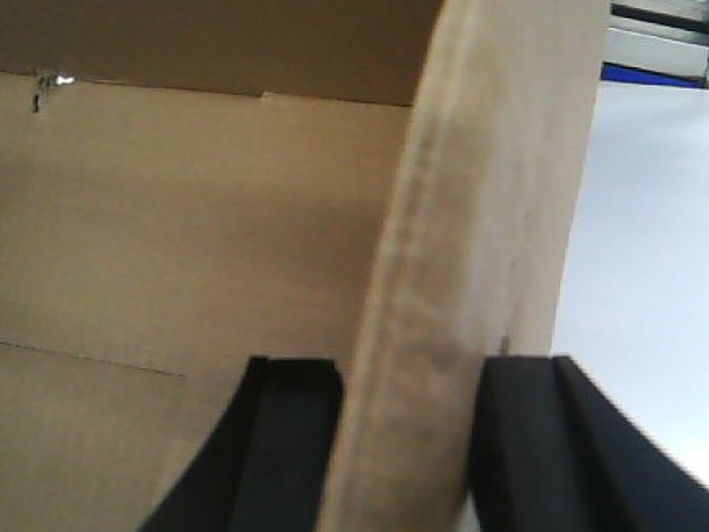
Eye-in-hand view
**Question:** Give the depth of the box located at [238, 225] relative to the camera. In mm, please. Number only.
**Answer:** 368

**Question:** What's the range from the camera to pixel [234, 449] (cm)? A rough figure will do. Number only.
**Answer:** 9

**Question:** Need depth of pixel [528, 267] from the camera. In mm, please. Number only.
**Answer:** 150

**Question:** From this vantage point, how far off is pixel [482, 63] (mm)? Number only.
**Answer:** 82

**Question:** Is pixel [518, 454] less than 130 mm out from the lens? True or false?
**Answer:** True

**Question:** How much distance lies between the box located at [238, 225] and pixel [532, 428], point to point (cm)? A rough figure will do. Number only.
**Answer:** 29

